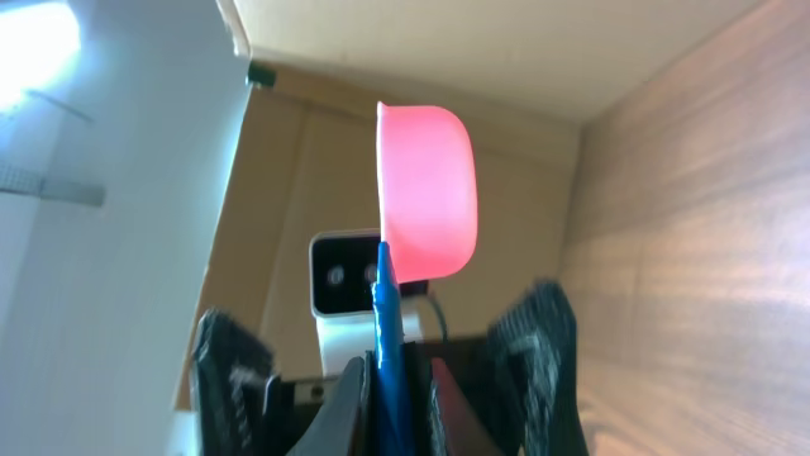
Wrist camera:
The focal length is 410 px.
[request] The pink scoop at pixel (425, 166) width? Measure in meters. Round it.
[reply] My estimate is 0.03 m.
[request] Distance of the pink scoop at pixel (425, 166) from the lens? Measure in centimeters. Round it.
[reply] Around 13 cm.
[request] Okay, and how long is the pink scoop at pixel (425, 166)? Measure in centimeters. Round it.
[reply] 6 cm.
